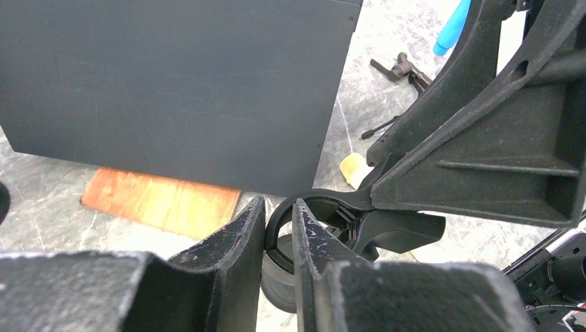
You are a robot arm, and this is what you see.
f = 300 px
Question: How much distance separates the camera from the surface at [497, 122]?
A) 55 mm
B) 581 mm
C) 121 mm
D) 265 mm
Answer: C) 121 mm

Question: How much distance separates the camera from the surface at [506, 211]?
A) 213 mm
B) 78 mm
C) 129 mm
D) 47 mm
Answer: C) 129 mm

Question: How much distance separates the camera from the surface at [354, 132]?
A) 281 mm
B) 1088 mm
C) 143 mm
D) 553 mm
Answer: D) 553 mm

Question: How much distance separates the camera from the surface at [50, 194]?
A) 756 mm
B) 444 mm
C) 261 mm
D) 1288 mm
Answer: B) 444 mm

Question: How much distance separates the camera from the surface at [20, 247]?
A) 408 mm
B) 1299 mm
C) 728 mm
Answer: A) 408 mm

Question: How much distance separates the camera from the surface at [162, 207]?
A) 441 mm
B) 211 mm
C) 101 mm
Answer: A) 441 mm

